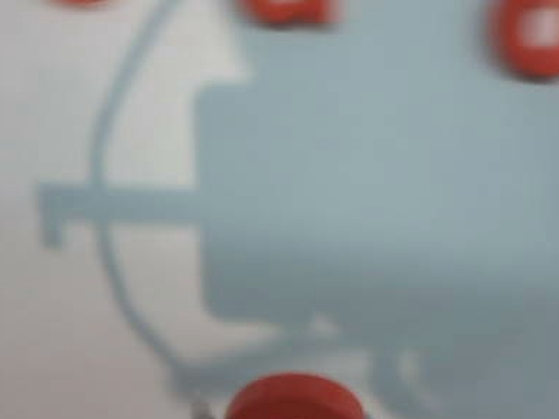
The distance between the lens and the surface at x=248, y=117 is 7 inches.
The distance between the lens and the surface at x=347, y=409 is 4 inches.
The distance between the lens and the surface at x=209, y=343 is 8 inches.
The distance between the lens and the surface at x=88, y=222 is 7 inches.
